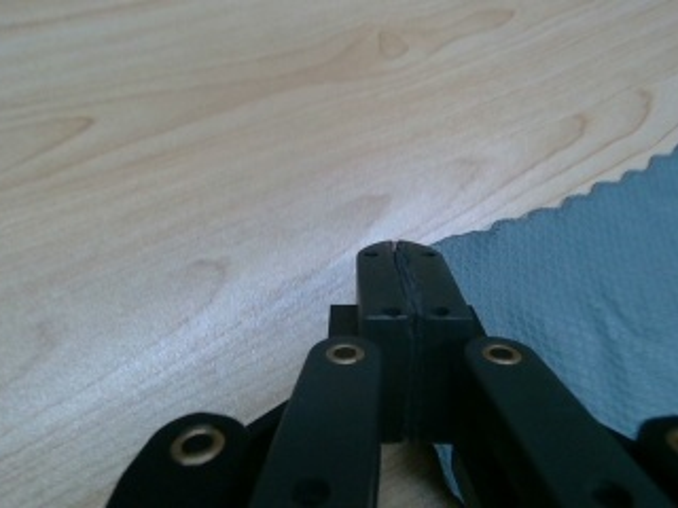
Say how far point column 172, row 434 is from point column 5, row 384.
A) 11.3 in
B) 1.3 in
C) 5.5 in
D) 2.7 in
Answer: D)
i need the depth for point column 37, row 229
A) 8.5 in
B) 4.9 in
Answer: B)
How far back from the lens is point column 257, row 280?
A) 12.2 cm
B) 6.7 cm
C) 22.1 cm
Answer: A)
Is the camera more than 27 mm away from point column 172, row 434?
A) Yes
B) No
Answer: A)
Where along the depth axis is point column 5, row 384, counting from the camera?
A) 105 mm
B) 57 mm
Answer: A)
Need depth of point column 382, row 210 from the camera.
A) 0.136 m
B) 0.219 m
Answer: A)
